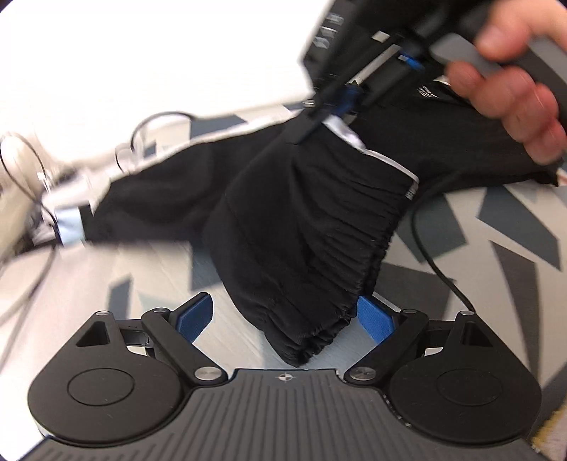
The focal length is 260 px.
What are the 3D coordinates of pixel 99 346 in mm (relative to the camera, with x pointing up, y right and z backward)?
(-34, -57, -60)

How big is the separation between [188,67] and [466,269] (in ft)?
1.629

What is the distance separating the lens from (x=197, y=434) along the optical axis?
3.9 cm

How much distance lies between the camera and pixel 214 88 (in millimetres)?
419

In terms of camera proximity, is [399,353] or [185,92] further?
[185,92]

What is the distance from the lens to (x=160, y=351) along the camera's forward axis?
0.072 meters

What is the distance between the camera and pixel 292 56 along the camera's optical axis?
40.9cm

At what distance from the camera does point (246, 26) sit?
0.351m

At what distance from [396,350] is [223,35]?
1.623 ft

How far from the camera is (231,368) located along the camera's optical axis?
5.90 inches

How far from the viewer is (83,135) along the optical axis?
0.375 metres

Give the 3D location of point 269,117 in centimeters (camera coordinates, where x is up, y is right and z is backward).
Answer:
(18.9, -2.6, -39.9)

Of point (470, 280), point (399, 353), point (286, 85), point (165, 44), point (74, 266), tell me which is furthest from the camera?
point (286, 85)

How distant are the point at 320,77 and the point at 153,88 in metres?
0.391

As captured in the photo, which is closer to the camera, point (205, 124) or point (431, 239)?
point (431, 239)

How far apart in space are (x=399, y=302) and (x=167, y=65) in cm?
48.9

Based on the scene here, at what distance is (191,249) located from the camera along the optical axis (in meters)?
0.228

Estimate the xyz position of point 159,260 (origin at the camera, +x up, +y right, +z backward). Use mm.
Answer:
(-24, -115, -220)

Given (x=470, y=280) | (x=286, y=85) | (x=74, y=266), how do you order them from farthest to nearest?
(x=286, y=85)
(x=74, y=266)
(x=470, y=280)

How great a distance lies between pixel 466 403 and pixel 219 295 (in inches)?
6.93

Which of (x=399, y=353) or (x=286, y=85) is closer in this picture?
(x=399, y=353)

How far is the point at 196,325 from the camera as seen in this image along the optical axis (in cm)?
11.5
